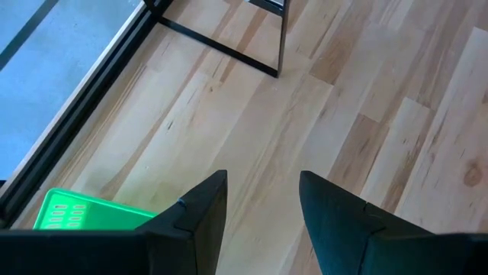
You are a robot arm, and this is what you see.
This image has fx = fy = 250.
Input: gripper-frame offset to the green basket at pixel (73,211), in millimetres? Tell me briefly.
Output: Travel 216 mm left, 124 mm down and 148 mm forward.
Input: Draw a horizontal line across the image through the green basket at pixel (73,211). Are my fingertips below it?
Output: No.
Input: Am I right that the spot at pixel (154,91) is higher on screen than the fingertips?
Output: Yes.
